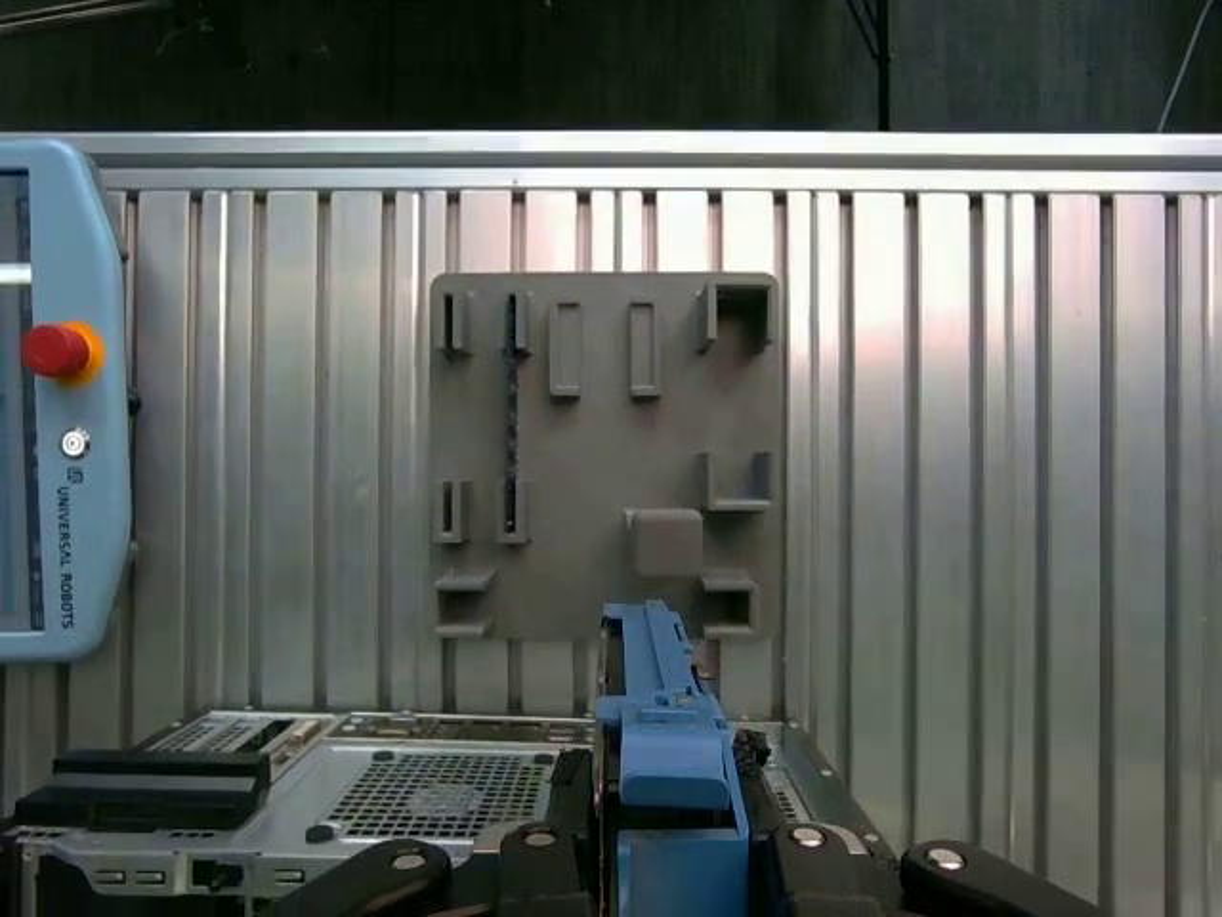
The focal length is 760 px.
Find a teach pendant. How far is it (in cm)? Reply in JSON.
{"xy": [60, 404], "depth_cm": 41.4}
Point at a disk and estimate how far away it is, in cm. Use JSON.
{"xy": [659, 734], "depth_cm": 13.8}
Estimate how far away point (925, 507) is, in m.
0.454
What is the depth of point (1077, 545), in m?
0.453
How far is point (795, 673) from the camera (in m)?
0.453
